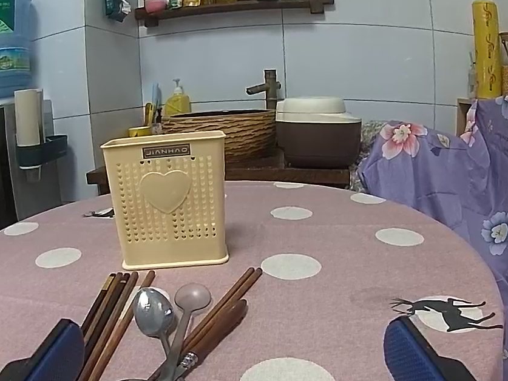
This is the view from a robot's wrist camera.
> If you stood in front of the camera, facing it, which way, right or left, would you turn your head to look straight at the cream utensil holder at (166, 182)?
right
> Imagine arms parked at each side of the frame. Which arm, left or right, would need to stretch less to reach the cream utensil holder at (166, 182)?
left
